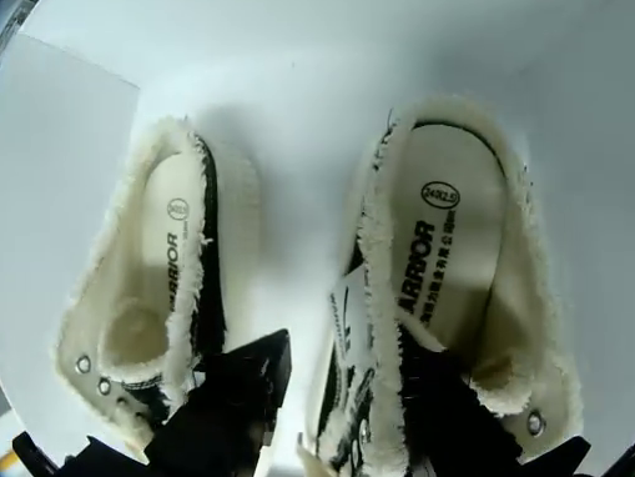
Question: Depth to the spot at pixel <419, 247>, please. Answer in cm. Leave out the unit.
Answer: 11.3

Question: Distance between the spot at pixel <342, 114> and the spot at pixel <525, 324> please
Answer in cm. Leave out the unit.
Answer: 13.6

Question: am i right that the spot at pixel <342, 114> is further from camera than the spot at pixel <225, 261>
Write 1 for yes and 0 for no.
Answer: 1

